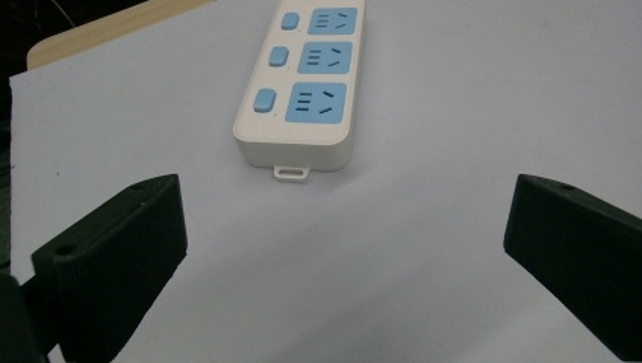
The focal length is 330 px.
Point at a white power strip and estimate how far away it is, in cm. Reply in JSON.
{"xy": [296, 118], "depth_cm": 19.5}
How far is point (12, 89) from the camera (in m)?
0.292
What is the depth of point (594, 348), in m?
0.144
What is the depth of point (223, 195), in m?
0.207
